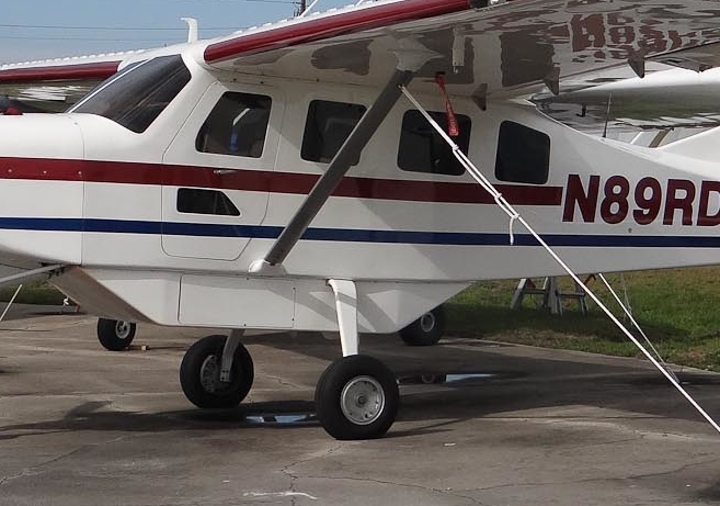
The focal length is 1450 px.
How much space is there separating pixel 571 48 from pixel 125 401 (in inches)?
199

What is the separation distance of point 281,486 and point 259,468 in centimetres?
67

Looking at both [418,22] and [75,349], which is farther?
[75,349]

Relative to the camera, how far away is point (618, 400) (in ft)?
39.7

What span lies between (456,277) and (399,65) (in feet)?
6.40

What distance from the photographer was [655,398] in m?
12.1

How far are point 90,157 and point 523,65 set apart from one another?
313 centimetres

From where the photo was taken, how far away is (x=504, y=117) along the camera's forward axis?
37.9 ft

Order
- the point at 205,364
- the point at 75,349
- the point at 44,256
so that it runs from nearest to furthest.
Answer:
the point at 44,256
the point at 205,364
the point at 75,349

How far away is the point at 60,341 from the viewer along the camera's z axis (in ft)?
56.7

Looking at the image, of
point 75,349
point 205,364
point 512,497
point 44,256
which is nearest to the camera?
point 512,497

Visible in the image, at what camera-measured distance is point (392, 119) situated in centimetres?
1105

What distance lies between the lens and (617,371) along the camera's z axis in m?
14.2

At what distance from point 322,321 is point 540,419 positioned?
72.6 inches

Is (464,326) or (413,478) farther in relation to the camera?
(464,326)

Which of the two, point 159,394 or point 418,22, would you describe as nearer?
point 418,22

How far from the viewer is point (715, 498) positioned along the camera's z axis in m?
7.99

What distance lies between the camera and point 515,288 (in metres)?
24.2

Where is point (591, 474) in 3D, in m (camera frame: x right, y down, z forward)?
(1.40, 1.34, 8.79)

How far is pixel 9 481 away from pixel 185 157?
2687 mm

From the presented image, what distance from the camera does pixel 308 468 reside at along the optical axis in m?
9.18

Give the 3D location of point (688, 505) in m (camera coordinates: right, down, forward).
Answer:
(1.77, 1.36, 7.83)

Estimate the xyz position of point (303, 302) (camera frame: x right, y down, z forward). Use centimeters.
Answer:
(-42, 36, 1078)
